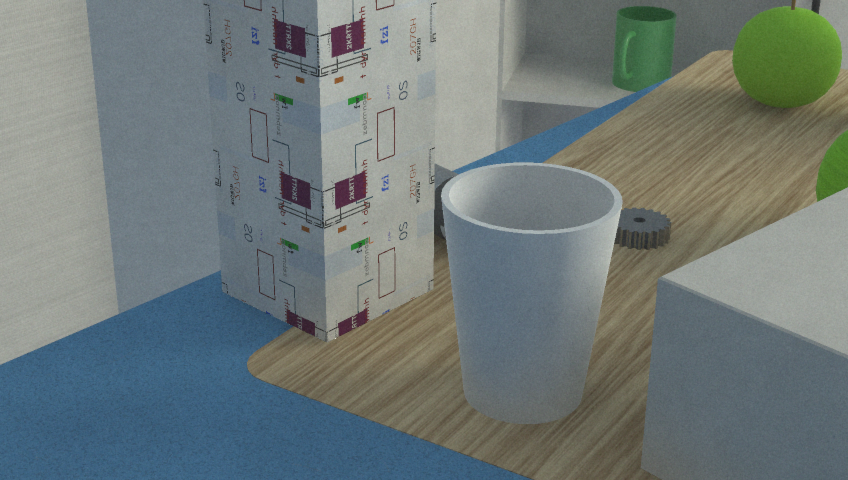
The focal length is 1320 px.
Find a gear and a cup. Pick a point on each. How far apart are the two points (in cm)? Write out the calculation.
Gear: at (642, 229), depth ~ 66.3 cm
Cup: at (528, 283), depth ~ 48.4 cm
Gap in the image plane ~ 7.5 cm
Depth gap = 66.3 - 48.4 = 17.9 cm
Straight-line distance = sqrt(gap in the image plane**2 + depth gap**2) = sqrt(7.5**2 + 17.9**2) = 19.4 cm
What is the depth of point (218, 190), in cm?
59.4
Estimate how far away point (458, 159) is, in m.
2.018
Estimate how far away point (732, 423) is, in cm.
45.1
